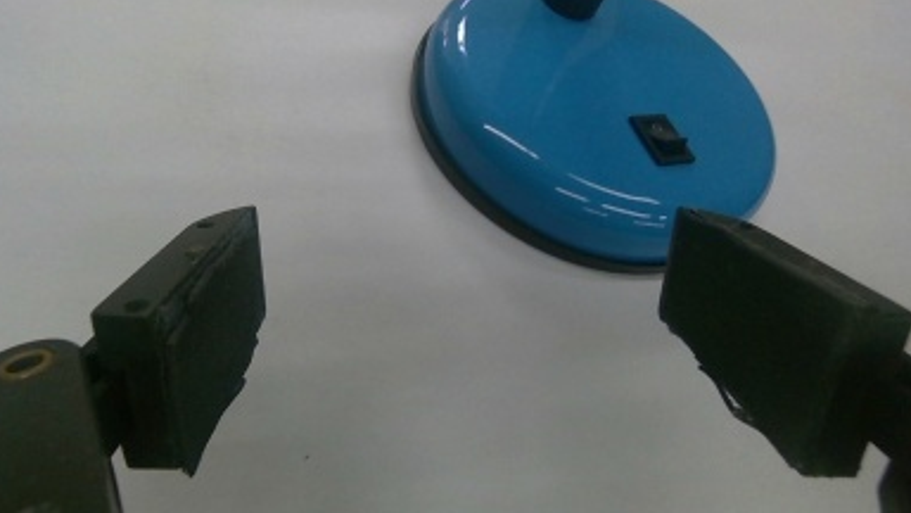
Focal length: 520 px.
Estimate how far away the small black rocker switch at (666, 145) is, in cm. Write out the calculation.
Real size ≈ 2.1 cm
Endpoints: (645, 115), (679, 163)
Size in pixels = √((679 − 645)² + (163 − 115)²) = 59 px
Depth = focal length × real size / size in pixels = 520 × 2.1 / 59 = 18.5 cm
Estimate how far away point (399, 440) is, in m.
0.129
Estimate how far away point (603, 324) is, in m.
0.159
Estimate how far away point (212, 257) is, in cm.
7.8
